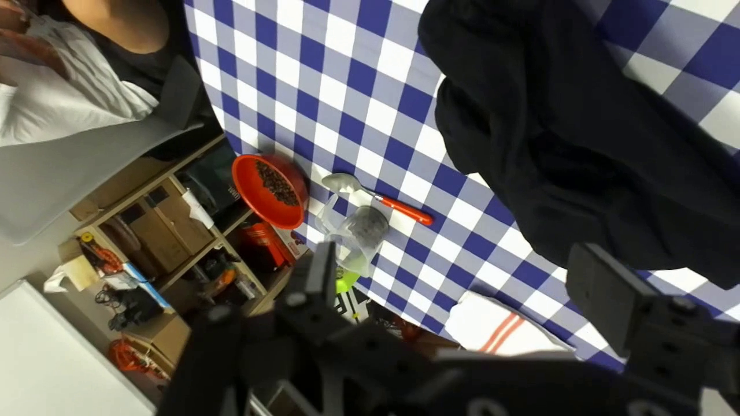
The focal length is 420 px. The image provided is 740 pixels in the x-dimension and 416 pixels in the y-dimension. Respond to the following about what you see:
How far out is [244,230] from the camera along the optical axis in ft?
6.482

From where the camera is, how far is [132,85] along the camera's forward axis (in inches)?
37.40

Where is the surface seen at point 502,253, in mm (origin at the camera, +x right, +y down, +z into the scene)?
(193, 66, 616)

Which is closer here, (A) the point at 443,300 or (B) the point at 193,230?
(A) the point at 443,300

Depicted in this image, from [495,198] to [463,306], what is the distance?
0.232 meters

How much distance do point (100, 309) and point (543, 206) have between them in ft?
6.232

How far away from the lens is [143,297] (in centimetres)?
160.0

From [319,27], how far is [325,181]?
24.5 cm

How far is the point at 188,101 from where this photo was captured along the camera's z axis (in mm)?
945

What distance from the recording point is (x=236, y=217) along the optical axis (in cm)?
189.5

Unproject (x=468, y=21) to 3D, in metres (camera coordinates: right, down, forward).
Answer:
(0.084, -0.160, 0.362)

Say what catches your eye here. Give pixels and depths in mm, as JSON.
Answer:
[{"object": "red-handled spoon", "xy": [404, 211], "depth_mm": 658}]

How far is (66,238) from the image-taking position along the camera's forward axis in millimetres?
1672

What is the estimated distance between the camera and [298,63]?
0.602 meters

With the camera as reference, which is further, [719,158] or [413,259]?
[413,259]

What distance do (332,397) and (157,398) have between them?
2109 millimetres

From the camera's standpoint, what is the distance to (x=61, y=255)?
5.170ft

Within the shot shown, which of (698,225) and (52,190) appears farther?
(52,190)
